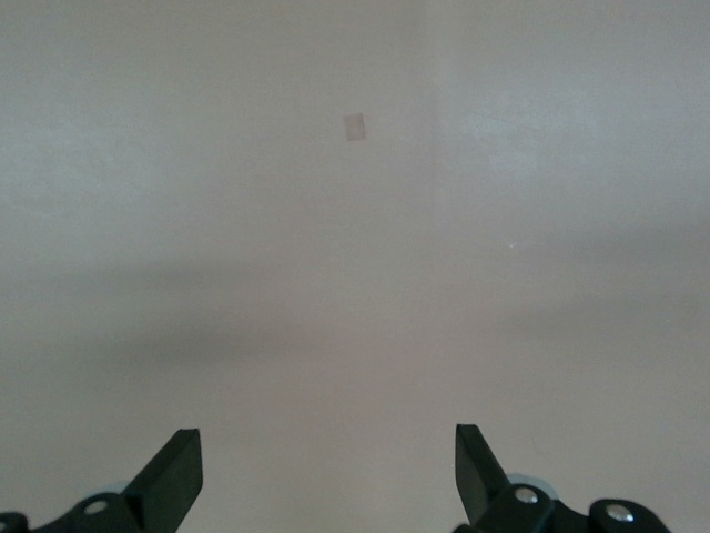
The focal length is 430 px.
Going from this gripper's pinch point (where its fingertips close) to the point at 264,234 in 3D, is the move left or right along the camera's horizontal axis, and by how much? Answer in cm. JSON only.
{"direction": "left", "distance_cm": 10.5}

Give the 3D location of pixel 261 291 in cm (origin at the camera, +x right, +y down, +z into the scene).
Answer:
(-12.3, 2.5, 54.3)

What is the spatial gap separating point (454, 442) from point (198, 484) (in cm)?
51.2

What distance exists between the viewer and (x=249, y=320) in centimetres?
54.9

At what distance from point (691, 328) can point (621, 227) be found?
17.8 centimetres

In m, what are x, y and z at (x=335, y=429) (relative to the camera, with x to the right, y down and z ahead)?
(-0.031, 0.214, 0.582)

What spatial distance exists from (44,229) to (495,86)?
56.9cm

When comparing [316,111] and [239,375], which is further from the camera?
[239,375]

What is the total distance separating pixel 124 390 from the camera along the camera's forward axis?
1.833 ft

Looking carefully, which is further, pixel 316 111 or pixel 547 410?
pixel 547 410

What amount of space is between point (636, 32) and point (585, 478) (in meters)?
0.590

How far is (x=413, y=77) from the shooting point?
503 mm

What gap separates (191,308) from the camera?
0.543m

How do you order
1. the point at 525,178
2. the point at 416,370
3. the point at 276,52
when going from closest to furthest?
1. the point at 276,52
2. the point at 525,178
3. the point at 416,370

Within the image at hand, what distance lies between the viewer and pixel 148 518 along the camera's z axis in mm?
114

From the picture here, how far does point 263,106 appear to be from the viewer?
50.1 centimetres

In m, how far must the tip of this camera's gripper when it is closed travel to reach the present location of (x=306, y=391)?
0.422

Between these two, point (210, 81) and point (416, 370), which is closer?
point (210, 81)

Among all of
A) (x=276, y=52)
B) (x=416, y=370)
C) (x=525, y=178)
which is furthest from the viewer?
(x=416, y=370)

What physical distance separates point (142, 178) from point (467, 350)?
0.461m

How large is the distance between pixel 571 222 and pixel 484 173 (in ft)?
0.430

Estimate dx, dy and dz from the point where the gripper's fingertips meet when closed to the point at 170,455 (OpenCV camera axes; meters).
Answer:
(-0.046, -0.007, -0.036)

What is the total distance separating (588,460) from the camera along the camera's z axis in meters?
0.609

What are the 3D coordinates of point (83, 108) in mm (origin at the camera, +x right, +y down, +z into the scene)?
(-318, -189, 493)

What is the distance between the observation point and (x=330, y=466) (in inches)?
23.33

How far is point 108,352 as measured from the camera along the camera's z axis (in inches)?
21.61

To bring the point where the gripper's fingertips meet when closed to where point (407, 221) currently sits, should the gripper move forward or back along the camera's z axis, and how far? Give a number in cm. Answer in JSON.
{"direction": "forward", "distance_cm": 37.0}
